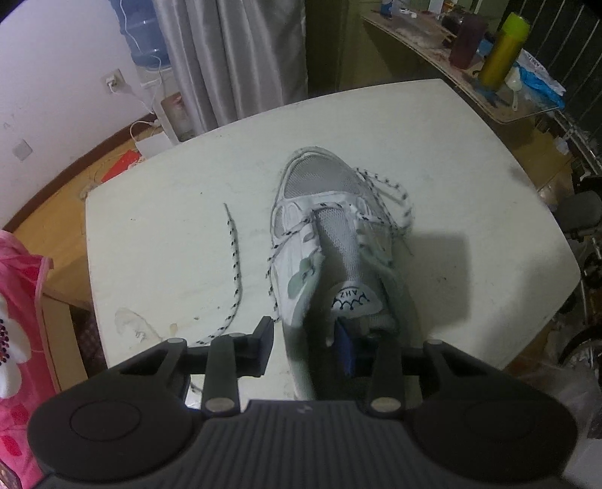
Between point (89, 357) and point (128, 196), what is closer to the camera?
point (128, 196)

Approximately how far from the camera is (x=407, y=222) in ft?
0.896

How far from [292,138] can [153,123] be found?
1.100 metres

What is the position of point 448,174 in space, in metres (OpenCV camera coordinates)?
(0.175, -0.097, 0.297)

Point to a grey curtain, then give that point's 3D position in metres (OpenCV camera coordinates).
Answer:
(233, 56), at (-0.197, -0.559, 0.627)

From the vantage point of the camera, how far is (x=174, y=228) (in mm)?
269

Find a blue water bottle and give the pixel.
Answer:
(140, 34)

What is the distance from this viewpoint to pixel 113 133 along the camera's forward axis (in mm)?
988

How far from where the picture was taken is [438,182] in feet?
0.959

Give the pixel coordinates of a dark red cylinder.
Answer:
(468, 39)

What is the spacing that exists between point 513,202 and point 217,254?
0.364 m

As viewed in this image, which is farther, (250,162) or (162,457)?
(250,162)

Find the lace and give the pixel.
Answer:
(236,271)

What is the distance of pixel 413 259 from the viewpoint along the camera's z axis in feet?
0.851

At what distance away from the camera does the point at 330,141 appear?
1.017 ft

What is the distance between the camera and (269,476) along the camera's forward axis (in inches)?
1.52

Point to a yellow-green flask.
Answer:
[502, 49]

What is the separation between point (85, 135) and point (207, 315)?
49.97 inches

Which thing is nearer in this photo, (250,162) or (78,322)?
(250,162)

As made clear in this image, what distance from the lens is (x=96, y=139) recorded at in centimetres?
95.4

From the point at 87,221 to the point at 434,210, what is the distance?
0.414 m

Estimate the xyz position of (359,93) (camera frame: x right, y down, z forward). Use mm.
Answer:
(78, -230, 346)

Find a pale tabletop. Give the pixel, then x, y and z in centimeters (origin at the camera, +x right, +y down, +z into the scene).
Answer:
[158, 225], at (-15.6, -3.2, 27.1)
